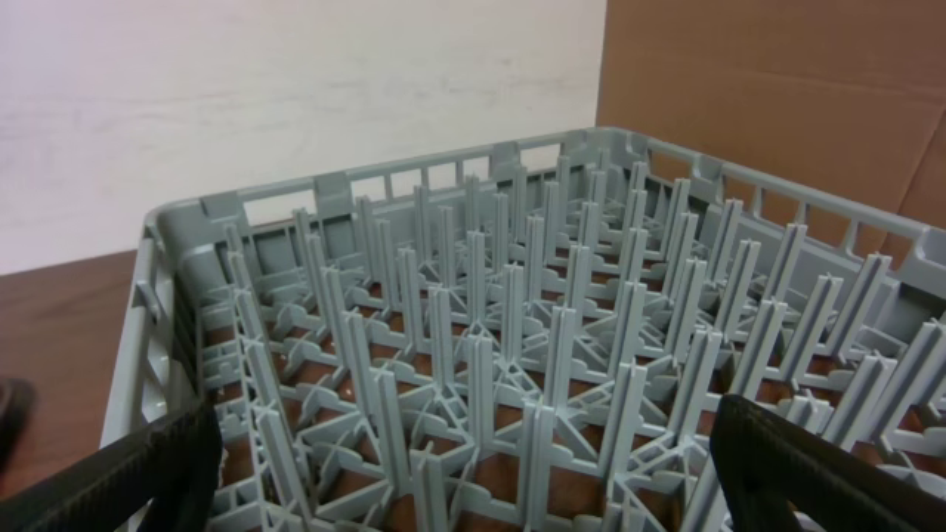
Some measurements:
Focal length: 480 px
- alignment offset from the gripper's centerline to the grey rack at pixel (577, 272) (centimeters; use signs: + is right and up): +7.7, -7.9
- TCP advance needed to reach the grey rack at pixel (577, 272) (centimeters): 24.3
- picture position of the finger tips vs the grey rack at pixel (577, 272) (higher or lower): lower
